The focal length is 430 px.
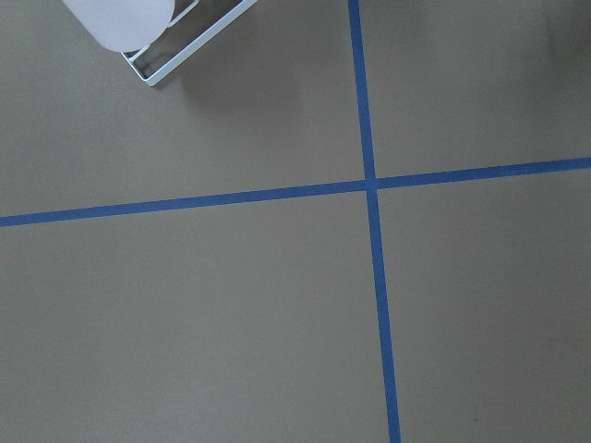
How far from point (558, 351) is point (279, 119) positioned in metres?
0.33

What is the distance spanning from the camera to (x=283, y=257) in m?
0.41

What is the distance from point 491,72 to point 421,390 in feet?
0.97

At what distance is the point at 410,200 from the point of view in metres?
0.39

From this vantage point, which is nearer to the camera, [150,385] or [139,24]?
[139,24]

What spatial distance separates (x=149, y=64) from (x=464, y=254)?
35.3 cm

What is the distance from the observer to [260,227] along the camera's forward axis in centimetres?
41.0

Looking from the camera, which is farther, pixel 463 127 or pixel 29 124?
pixel 29 124

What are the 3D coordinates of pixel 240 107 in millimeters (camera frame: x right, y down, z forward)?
(-53, -113, 415)

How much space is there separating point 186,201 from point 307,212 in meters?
0.12

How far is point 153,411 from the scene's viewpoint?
41.7 cm

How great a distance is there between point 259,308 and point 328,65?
0.24 meters

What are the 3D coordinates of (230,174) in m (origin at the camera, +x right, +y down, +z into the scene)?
(-0.063, -0.047, 0.415)

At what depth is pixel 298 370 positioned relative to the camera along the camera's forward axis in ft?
1.32

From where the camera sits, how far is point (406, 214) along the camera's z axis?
394 mm

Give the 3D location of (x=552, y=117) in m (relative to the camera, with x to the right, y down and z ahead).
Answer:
(0.229, -0.095, 0.382)

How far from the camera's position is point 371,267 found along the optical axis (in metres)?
0.40

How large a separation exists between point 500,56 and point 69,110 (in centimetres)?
41.9

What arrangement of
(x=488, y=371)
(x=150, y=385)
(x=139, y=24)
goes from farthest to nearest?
(x=150, y=385) > (x=488, y=371) > (x=139, y=24)

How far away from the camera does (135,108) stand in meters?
0.43

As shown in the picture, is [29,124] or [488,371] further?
[29,124]

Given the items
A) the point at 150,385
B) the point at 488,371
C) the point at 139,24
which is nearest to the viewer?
the point at 139,24

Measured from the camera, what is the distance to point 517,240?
38.2 centimetres
